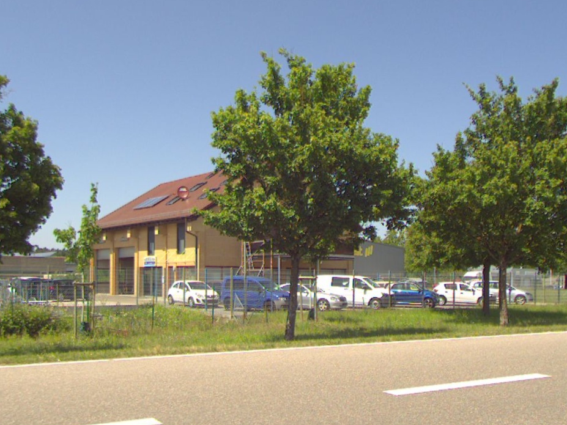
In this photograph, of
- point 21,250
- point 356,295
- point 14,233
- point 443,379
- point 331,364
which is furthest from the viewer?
point 356,295

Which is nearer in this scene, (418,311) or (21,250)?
(21,250)

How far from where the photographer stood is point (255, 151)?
55.2 feet

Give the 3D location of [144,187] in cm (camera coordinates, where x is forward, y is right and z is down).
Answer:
(6291, -1464, -251)

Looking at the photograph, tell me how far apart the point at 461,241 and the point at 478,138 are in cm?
401

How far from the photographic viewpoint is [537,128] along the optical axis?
75.1 ft

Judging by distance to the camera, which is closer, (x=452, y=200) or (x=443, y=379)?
(x=443, y=379)

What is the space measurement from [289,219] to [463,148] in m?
9.30

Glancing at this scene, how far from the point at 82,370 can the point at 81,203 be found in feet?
41.6

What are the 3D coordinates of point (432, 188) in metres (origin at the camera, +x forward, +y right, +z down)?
(22.42, 5.34, -0.80)

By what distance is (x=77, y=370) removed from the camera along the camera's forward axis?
7825 mm

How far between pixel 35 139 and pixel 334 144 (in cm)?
742

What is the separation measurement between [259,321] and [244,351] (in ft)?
45.8

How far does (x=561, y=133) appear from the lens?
69.9 ft

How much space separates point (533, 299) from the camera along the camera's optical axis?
125 ft

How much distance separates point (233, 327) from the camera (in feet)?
67.8

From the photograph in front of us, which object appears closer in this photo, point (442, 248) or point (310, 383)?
point (310, 383)

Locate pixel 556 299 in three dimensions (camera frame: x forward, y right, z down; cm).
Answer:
(3972, 1745, 543)

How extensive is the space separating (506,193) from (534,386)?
1419 cm

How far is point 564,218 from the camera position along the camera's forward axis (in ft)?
69.5

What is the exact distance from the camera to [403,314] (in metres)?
25.1

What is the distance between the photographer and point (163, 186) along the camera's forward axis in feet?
192

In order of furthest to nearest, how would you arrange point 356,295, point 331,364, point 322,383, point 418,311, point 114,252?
point 114,252 > point 356,295 > point 418,311 > point 331,364 > point 322,383
